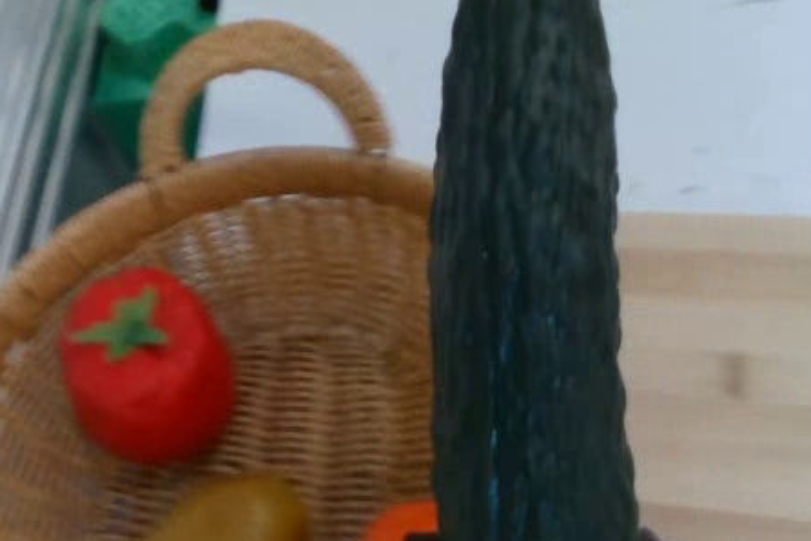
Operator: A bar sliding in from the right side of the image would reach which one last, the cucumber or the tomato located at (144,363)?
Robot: The tomato
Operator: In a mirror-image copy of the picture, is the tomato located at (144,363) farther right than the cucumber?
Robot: Yes
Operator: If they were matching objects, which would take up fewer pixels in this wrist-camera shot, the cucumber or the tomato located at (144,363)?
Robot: The tomato
